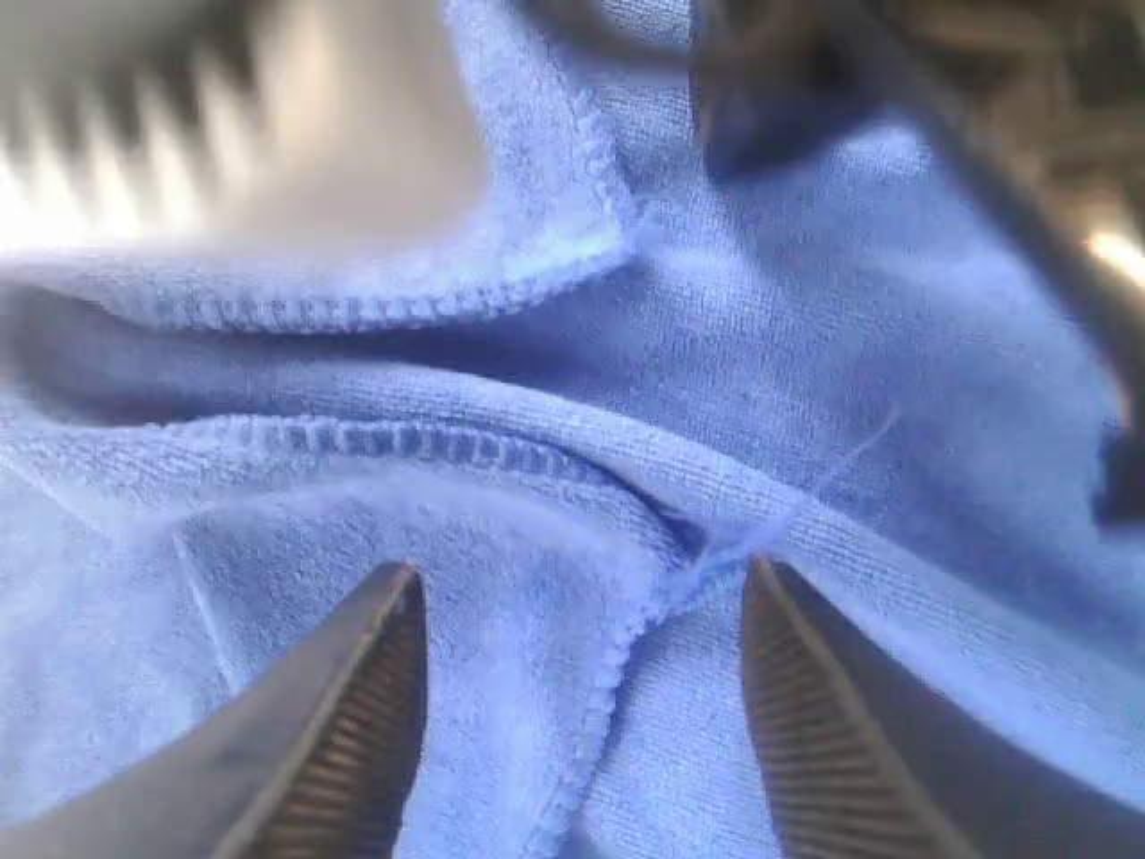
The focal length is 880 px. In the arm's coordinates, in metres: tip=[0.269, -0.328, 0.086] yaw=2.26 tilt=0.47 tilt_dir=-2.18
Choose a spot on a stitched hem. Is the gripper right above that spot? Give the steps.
Stitched hem: at (616, 663)
Spot straight below the gripper: (613, 578)
Offset right in the picture ≈ 0.001 m
Offset up in the picture ≈ -0.016 m
Picture right, in the arm's axes = (cos(yaw), sin(yaw)) = (cos(2.26), sin(2.26)) = (-0.636, 0.772)
Picture up, in the arm's axes = (-sin(yaw), cos(yaw)) = (-0.772, -0.636)
Move = offset right × picture right + offset up × picture up = 0.001 × (-0.636, 0.772) + (-0.016) × (-0.772, -0.636) = (0.012, 0.011) m
Goal = tip + move = (0.269, -0.328) + (0.012, 0.011) = (0.281, -0.317) m
Length of the move = √(0.012² + 0.011²) = 0.016 m
Lined up (within 0.02 m)? 0.016 < 0.02, so yes
